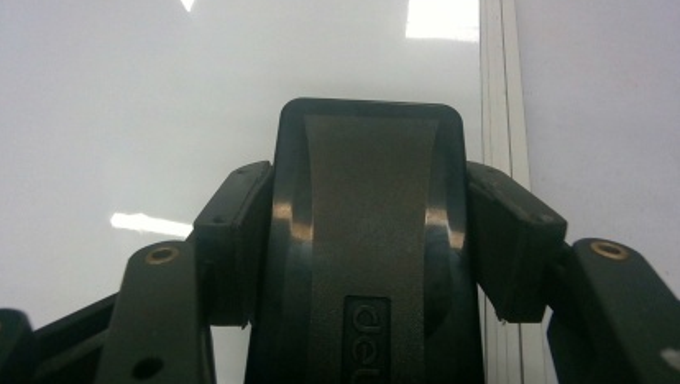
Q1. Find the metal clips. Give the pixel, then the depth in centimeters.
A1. I can't tell, because I don't see any metal clips.

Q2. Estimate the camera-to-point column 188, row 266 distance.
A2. Point column 188, row 266 sits about 6.3 cm away.

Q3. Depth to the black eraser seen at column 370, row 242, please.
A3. The black eraser seen at column 370, row 242 sits about 7.5 cm away.

